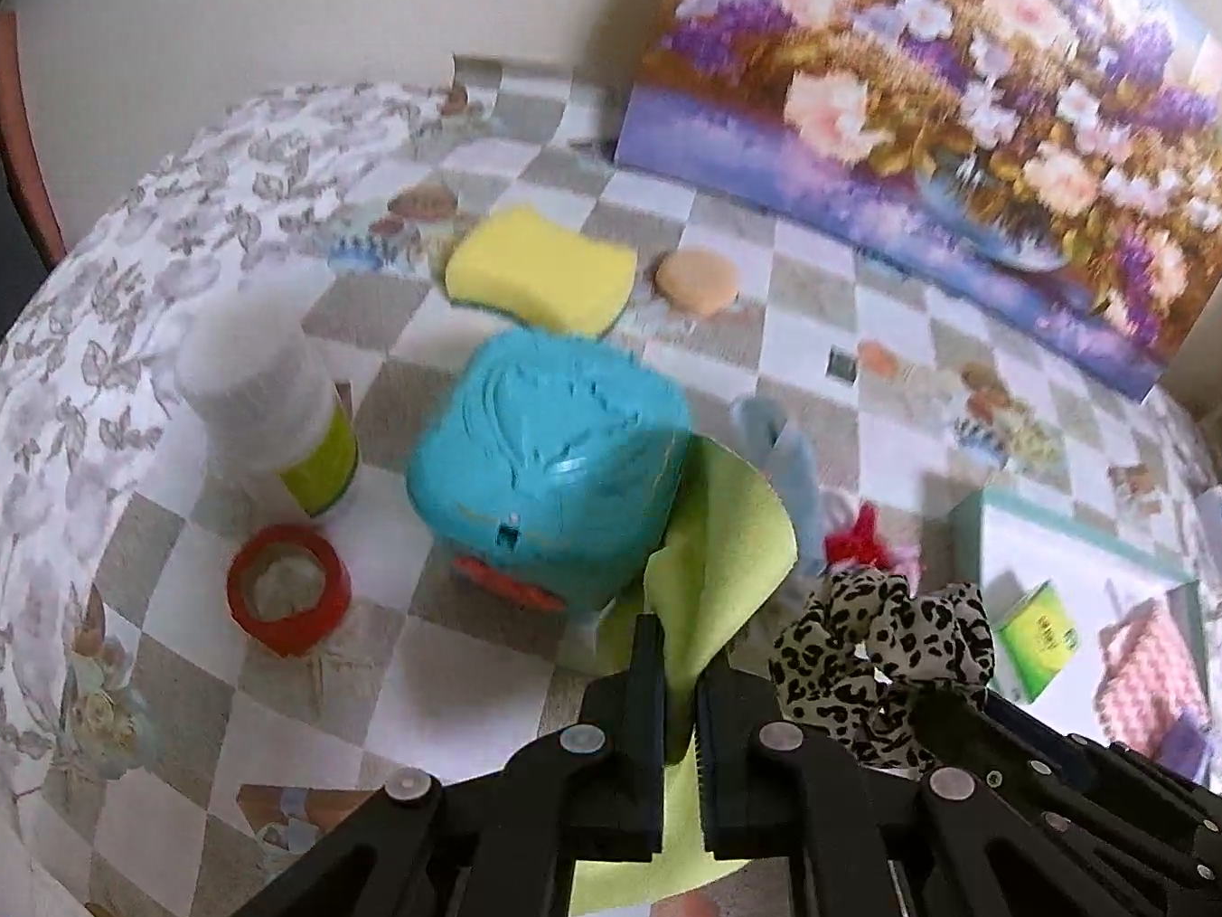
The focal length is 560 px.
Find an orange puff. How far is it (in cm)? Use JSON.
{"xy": [694, 281], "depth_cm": 32.1}
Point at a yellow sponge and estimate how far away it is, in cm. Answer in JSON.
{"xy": [540, 267], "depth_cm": 27.7}
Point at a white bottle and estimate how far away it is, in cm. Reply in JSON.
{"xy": [266, 401], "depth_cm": 14.6}
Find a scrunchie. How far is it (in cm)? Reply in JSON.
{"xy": [887, 643], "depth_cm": 15.3}
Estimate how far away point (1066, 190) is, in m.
0.33
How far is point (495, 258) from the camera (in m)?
0.27
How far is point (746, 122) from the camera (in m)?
0.35
